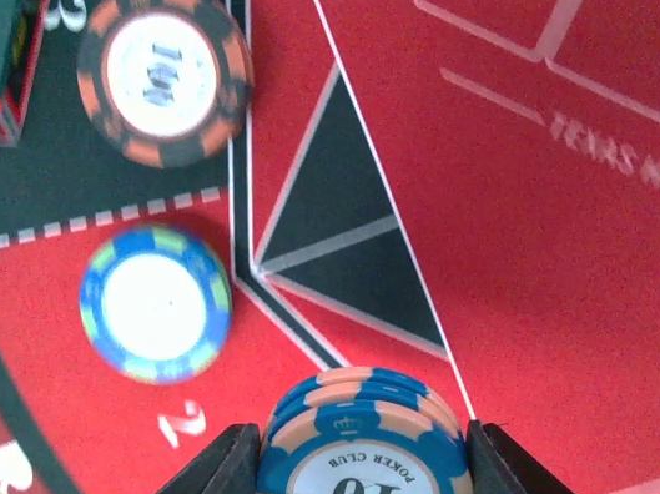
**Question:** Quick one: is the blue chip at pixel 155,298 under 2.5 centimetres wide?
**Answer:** no

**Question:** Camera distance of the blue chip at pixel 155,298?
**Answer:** 0.126 metres

